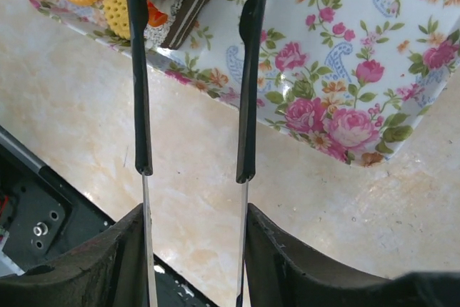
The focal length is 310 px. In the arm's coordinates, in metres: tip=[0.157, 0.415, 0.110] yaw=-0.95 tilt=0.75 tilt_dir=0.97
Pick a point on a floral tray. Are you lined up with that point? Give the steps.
Floral tray: at (363, 52)
Spot straight below the gripper: (236, 172)
Offset right in the picture ≈ 0.082 m
Offset up in the picture ≈ 0.083 m
Picture right, in the arm's axes = (cos(yaw), sin(yaw)) = (cos(-0.95), sin(-0.95)) = (0.582, -0.813)
Picture up, in the arm's axes = (-sin(yaw), cos(yaw)) = (0.813, 0.582)
Move = offset right · picture right + offset up · picture up = 0.082 · (0.582, -0.813) + 0.083 · (0.813, 0.582) = (0.115, -0.018) m
Goal = tip + move = (0.157, 0.415) + (0.115, -0.018) = (0.272, 0.397) m
Distance to move = √(0.115² + (-0.018)²) = 0.116 m
Lined up (within 0.02 m)? 0.116 ≥ 0.02, so no
